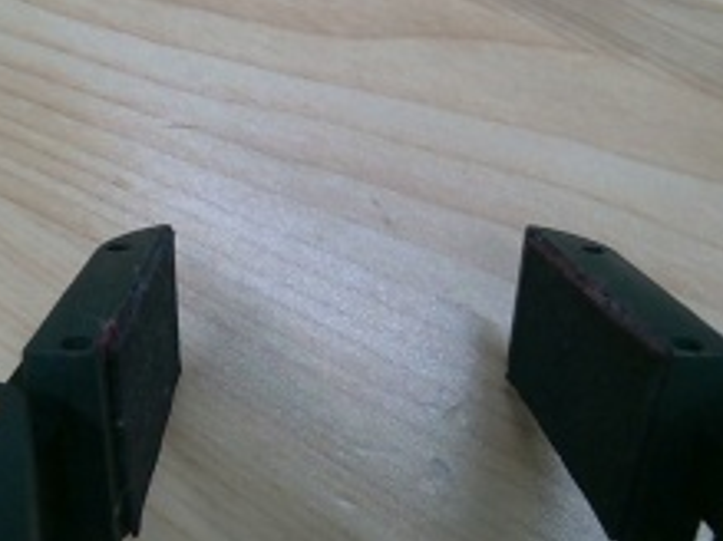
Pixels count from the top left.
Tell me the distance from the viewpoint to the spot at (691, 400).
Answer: The distance from the camera to the spot at (691, 400) is 0.07 meters.
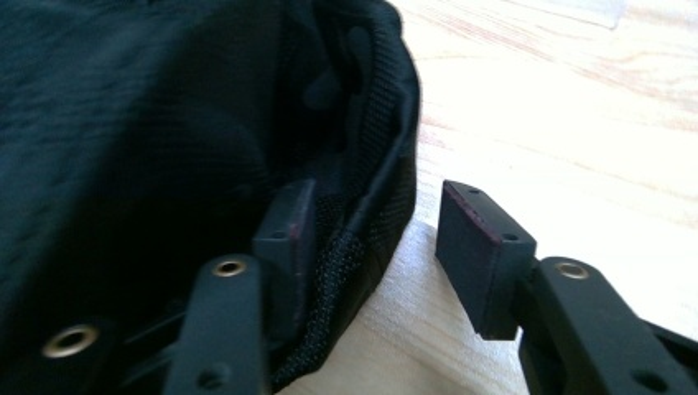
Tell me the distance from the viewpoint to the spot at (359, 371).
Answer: The distance from the camera to the spot at (359, 371) is 0.09 meters.
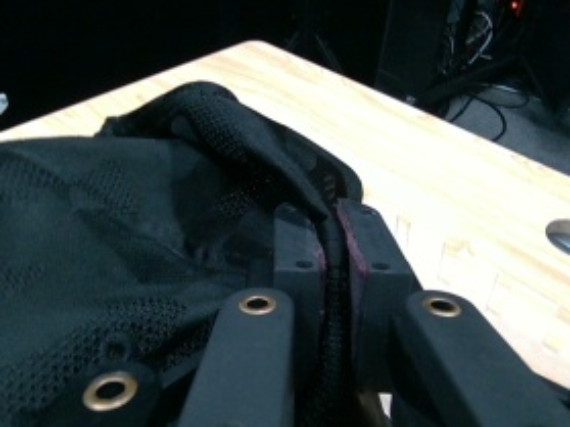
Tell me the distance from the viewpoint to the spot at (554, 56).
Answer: The distance from the camera to the spot at (554, 56) is 1.54 meters.
